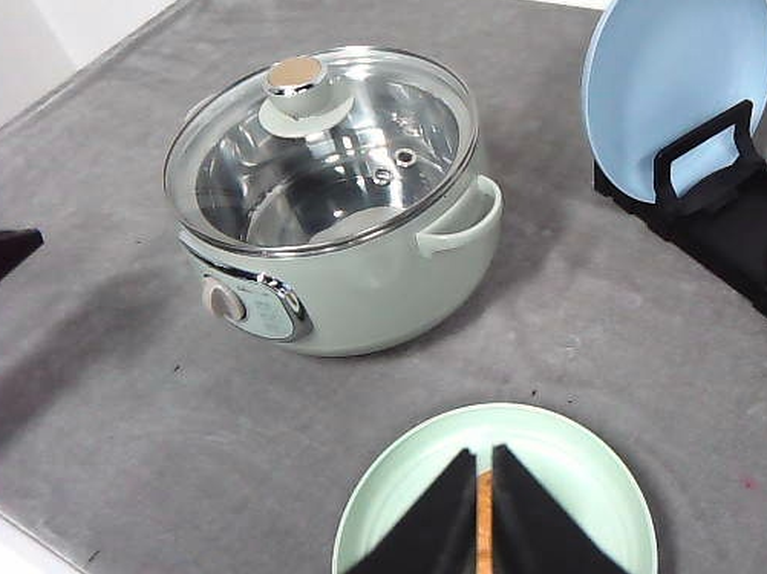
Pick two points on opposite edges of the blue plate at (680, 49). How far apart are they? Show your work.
True span ≈ 18.8 cm
Edges: (587, 129), (766, 1)
Span in pixels = √((766 − 587)² + (129 − 1)²) = 220 px
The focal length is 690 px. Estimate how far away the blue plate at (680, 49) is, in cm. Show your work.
Distance from the camera = focal length × true span ÷ span in pixels = 690 × 18.8 ÷ 220 = 59.0 cm
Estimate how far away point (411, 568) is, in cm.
8.2
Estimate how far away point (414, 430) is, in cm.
48.2
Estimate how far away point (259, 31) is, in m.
0.92
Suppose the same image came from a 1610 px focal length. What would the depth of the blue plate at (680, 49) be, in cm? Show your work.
Distance from the camera = focal length × true span ÷ span in pixels = 1610 × 18.8 ÷ 220 = 137.6 cm
